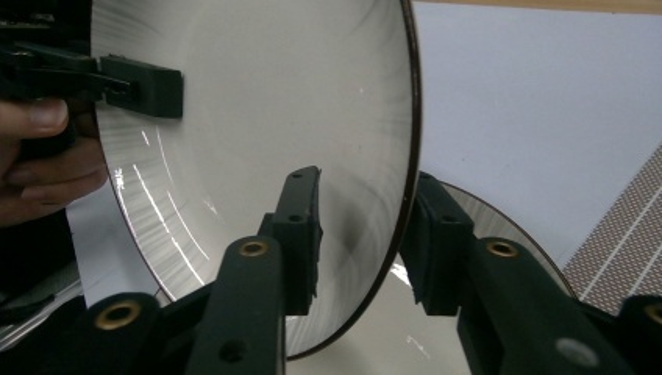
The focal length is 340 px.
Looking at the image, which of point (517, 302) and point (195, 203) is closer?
point (517, 302)

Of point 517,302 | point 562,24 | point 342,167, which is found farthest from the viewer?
point 562,24

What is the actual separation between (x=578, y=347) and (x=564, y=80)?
28.8 cm

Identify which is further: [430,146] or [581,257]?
[430,146]

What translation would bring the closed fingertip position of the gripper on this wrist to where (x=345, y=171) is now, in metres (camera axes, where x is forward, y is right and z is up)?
(0.014, -0.003, 0.013)

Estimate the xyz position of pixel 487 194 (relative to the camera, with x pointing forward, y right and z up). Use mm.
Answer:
(206, 96, -4)

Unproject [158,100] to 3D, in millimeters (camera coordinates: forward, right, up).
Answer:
(167, -85, 43)

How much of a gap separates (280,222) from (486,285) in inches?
1.66

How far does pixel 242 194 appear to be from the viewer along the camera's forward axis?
0.549 ft

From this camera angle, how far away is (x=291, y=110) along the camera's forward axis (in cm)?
14.3

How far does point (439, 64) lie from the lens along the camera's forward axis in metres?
0.332

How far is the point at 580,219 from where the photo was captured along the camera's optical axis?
0.179 m

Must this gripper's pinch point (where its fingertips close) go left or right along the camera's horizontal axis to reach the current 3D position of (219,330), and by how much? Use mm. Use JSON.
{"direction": "left", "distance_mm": 25}

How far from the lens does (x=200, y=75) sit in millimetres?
172

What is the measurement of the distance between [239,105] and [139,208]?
8.1cm

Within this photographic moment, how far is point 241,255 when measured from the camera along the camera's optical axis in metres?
0.068

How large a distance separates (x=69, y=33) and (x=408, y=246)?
0.233 metres

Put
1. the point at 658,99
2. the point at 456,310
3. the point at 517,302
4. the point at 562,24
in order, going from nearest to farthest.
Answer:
the point at 517,302
the point at 456,310
the point at 658,99
the point at 562,24

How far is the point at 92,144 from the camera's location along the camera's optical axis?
0.719 feet

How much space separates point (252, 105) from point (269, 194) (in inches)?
1.65

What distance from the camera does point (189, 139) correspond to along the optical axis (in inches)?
7.24

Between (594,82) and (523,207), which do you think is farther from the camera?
(594,82)

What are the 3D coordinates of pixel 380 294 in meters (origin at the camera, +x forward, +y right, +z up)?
(0.172, 0.025, -0.054)

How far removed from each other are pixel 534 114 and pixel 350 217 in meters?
0.199

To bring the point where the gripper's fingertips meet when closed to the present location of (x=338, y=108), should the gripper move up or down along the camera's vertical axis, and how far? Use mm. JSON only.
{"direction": "up", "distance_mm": 36}

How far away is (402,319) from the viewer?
0.161 meters

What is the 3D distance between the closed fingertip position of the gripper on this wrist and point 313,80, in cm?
5.5
